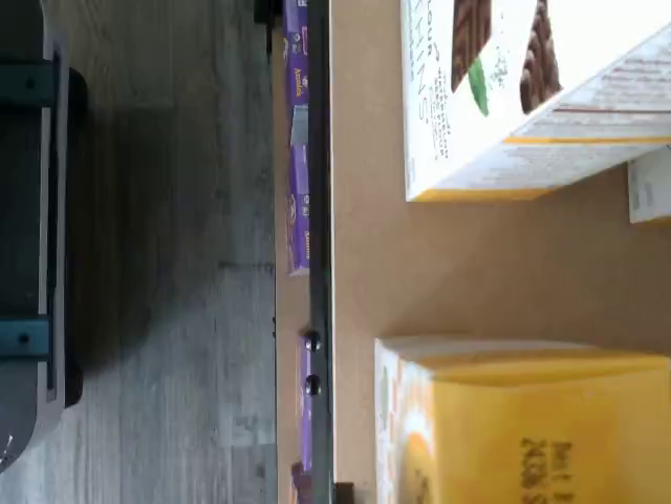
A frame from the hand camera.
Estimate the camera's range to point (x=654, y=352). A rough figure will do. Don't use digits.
twenty-six centimetres
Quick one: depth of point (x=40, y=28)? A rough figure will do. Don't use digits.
sixty-two centimetres
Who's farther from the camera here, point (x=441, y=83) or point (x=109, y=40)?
point (x=109, y=40)
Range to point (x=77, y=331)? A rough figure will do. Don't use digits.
ninety-three centimetres
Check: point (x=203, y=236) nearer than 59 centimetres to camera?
no
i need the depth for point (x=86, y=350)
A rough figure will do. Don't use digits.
ninety-three centimetres
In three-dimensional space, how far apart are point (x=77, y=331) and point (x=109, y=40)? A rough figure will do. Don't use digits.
forty-four centimetres
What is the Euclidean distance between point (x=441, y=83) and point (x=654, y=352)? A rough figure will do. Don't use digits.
fifteen centimetres
